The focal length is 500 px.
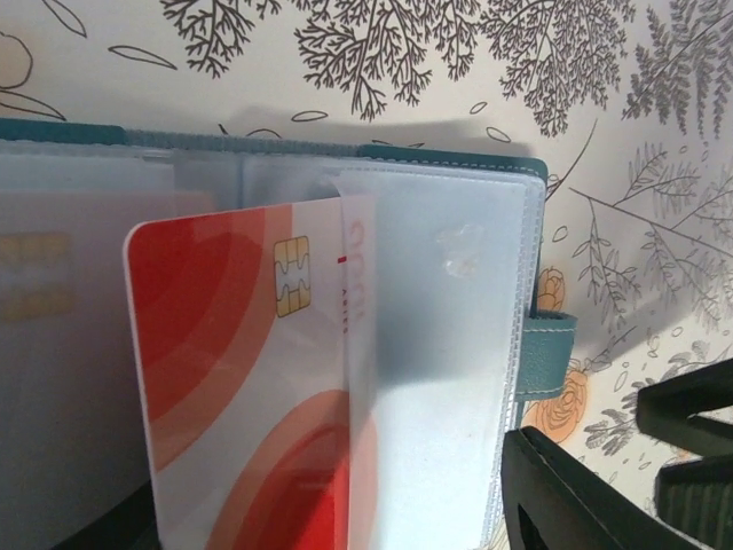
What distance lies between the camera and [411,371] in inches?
4.30

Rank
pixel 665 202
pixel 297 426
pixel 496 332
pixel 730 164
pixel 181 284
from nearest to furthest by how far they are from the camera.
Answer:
pixel 181 284 → pixel 297 426 → pixel 496 332 → pixel 665 202 → pixel 730 164

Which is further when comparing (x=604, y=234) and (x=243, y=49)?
(x=604, y=234)

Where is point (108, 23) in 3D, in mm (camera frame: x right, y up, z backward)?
(-40, 39, -76)

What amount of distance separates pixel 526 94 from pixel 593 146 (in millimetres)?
34

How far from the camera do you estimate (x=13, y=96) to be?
7.1 centimetres

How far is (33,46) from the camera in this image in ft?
0.235

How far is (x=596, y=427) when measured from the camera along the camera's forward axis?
0.574 ft

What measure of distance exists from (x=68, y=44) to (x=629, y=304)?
0.572ft

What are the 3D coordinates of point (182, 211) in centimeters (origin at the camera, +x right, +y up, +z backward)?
(-3.1, 1.1, -8.4)

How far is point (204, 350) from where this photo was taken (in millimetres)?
65

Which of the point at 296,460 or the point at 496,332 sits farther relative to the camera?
the point at 496,332

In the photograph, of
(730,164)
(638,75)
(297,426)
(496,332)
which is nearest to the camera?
(297,426)

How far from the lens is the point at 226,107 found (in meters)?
0.087

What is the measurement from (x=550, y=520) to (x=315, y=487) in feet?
0.132

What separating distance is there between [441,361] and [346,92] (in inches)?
2.41

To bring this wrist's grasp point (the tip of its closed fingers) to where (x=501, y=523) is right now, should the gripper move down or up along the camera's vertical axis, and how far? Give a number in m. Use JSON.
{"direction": "down", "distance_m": 0.034}

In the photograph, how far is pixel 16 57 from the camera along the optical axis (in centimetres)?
7.1

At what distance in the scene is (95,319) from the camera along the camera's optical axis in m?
0.079

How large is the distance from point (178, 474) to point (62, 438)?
2.9 cm

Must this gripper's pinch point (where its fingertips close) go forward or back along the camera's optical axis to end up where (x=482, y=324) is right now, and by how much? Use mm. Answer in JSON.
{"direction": "forward", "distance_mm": 19}

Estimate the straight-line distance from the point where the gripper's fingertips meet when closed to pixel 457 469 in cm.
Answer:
3.4

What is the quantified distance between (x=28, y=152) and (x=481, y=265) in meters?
0.086

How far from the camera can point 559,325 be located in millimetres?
124

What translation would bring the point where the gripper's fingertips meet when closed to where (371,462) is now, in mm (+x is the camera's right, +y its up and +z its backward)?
(-1, -6, -12)

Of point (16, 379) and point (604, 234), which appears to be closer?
point (16, 379)

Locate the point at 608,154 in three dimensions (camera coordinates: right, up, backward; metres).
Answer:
(0.074, 0.037, -0.150)
